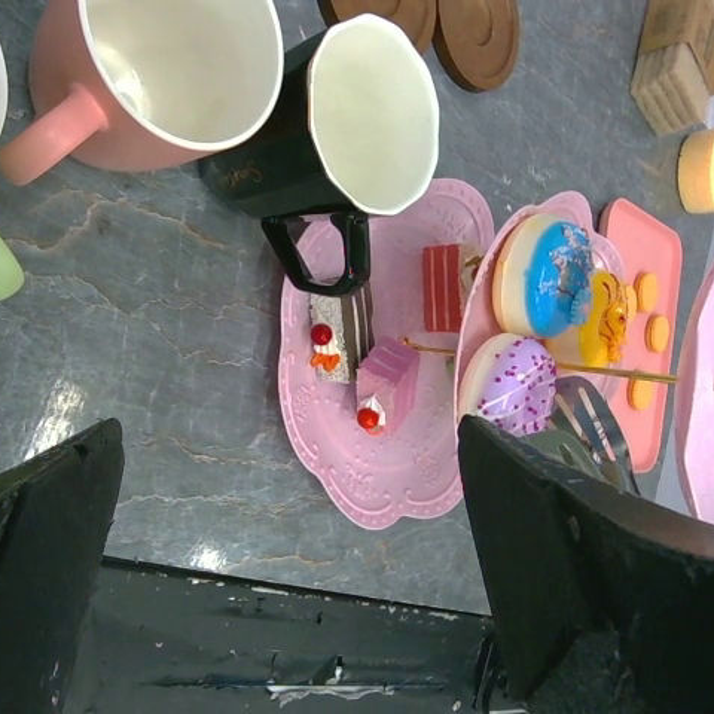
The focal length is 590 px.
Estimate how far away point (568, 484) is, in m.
0.096
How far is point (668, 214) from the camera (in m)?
0.751
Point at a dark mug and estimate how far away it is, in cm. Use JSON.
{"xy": [344, 149], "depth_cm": 30.8}
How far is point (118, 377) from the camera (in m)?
0.306
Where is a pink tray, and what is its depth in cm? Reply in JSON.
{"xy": [381, 479], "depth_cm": 42.8}
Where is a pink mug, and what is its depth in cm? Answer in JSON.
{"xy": [143, 85], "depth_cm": 29.1}
